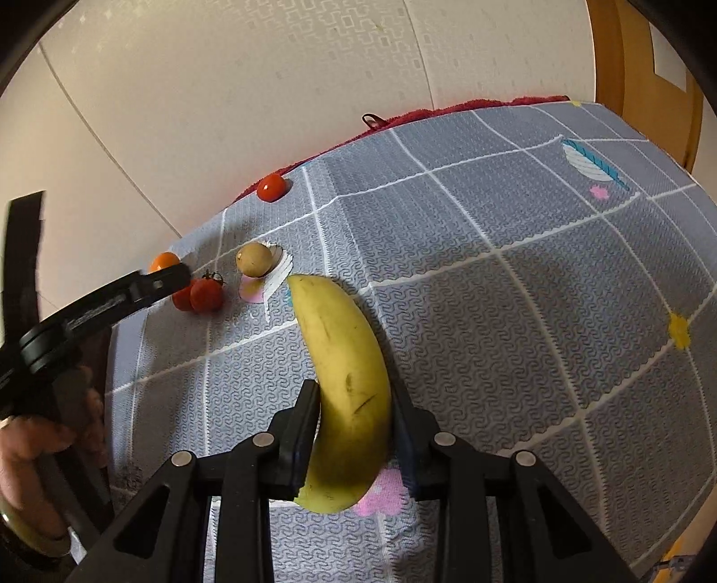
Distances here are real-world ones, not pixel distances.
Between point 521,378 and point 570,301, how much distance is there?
2.21 inches

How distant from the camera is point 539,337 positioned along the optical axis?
4.61 inches

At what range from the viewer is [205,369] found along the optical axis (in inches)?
6.95

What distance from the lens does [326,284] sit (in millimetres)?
140

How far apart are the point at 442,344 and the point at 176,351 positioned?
20.4cm

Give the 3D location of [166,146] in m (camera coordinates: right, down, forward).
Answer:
(-0.226, -0.202, 0.231)

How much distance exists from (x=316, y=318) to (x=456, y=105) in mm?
335

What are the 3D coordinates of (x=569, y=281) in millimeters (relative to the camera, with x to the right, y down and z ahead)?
(127, -18, 124)

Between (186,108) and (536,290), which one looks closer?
(536,290)

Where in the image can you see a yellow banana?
(345, 381)

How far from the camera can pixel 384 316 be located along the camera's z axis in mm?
152

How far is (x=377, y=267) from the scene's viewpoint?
0.562 ft

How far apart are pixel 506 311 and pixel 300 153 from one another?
29.7cm

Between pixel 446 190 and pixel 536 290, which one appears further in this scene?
pixel 446 190

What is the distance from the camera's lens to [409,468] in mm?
72

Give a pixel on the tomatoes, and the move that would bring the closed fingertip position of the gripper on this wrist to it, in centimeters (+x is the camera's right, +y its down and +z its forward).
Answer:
(201, 294), offset (-11.8, -5.1, 6.1)

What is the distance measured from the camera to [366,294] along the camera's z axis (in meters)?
0.164

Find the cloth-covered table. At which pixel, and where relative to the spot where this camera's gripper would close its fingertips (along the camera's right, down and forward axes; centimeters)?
[515,292], offset (9.0, -4.8, 0.4)

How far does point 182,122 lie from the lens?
21.6 cm
